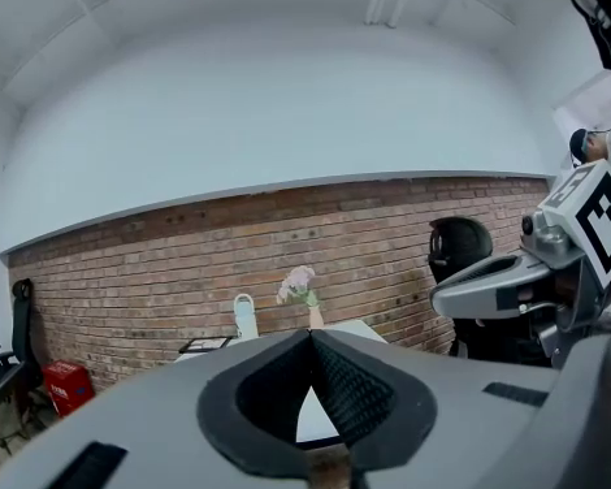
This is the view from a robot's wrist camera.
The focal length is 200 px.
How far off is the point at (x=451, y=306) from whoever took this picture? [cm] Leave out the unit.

14.5

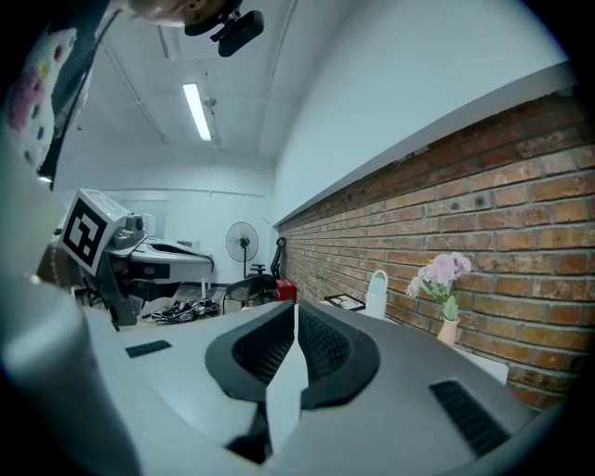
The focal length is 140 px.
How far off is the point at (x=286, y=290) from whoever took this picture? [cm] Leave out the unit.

168.9

